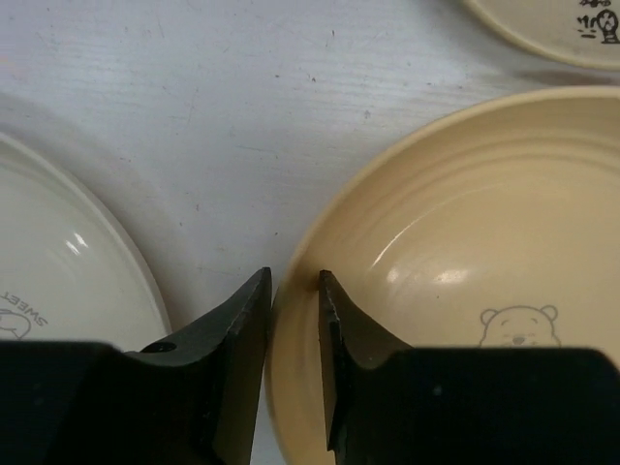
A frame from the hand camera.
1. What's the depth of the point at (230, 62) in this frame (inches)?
I'd say 5.6 in.
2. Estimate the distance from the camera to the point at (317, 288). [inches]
Around 6.0 in.
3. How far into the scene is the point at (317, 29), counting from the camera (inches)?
I'd say 5.4 in.
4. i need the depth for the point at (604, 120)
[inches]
Depth: 4.8 in.
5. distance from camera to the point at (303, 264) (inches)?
5.5 in.
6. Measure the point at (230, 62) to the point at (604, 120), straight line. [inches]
My estimate is 5.2 in.
